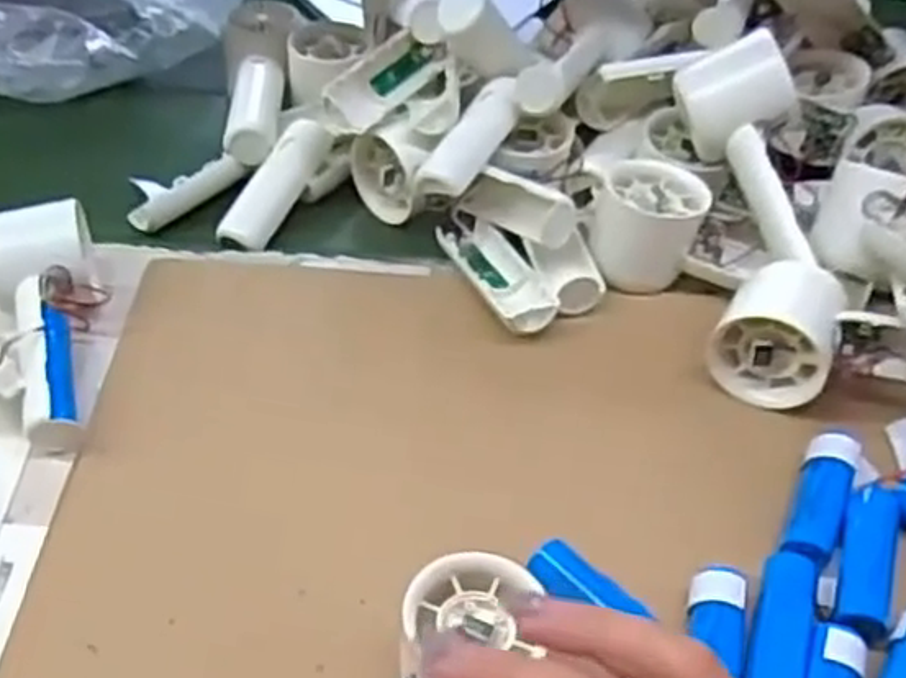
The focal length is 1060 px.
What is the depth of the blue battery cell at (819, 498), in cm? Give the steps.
Opposite edges: (841, 432), (804, 554)
Real size ≈ 5.9 cm
Size in the image = √((841 − 804)² + (554 − 432)²) = 127 px
Depth = focal length × real size ÷ size in the image = 1060 × 5.9 ÷ 127 = 49.2 cm
